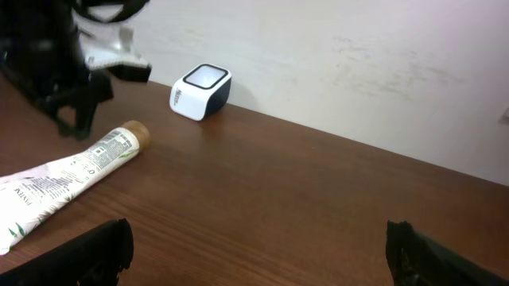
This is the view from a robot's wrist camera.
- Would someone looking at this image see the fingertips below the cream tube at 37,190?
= yes
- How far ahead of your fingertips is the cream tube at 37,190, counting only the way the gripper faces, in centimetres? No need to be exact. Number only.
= 15
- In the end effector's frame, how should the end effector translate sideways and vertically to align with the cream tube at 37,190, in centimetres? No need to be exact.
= left: 23 / down: 9
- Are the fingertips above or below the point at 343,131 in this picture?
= below
